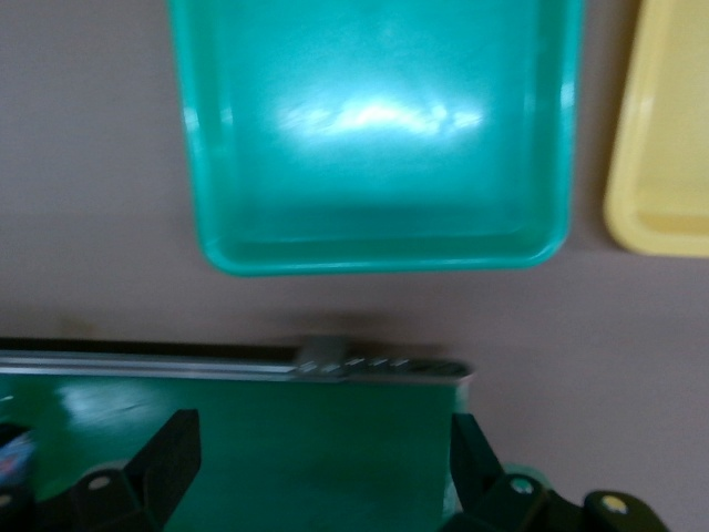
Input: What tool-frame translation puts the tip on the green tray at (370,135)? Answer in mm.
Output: right: 21, then up: 135, then forward: 152
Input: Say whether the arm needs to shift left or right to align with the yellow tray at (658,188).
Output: right
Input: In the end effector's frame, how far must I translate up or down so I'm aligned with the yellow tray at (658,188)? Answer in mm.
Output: up: 99
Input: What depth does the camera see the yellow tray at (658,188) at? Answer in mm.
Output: 298
